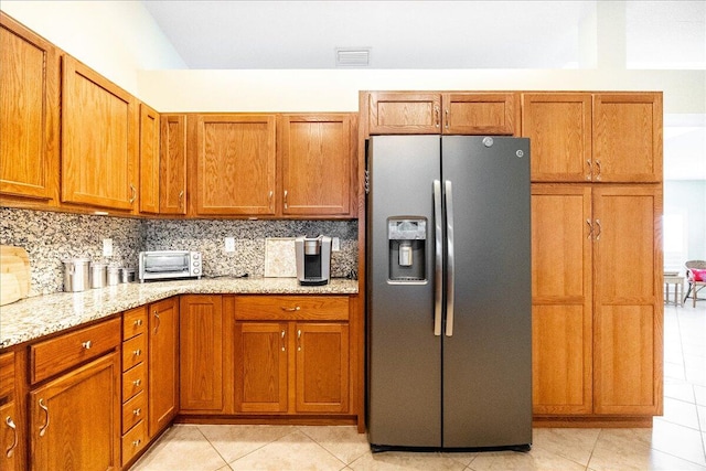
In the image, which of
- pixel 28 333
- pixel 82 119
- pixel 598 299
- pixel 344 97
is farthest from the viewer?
pixel 344 97

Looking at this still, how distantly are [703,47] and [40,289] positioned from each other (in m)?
5.45

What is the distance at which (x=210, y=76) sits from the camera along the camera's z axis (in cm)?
272

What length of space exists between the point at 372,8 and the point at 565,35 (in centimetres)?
172

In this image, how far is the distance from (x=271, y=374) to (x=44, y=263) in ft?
4.77

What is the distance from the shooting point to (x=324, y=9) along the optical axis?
8.43 ft

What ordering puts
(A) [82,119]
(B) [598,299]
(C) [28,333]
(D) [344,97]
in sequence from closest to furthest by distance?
(C) [28,333]
(A) [82,119]
(B) [598,299]
(D) [344,97]

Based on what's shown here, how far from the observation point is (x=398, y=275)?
6.44 ft

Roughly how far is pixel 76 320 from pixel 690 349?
5722 mm

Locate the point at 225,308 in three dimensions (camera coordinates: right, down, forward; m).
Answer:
(-0.83, 0.47, 2.18)

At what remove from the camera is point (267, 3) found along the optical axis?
8.30 feet

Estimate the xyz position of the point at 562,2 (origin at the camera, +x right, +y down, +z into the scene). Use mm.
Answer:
(1574, -1752, 2527)

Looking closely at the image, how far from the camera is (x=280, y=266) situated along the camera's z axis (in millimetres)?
2793

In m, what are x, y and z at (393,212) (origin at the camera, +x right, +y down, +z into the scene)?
(0.23, -0.13, 1.93)

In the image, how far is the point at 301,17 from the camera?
266 centimetres

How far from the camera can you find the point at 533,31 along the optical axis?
9.24 ft

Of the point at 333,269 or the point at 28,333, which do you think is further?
the point at 333,269

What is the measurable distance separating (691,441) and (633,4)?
10.2ft

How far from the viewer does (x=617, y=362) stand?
2.16 m

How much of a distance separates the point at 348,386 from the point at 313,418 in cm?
33

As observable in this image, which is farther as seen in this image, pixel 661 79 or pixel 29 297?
pixel 661 79

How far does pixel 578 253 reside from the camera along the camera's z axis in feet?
7.10

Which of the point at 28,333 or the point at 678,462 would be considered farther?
the point at 678,462
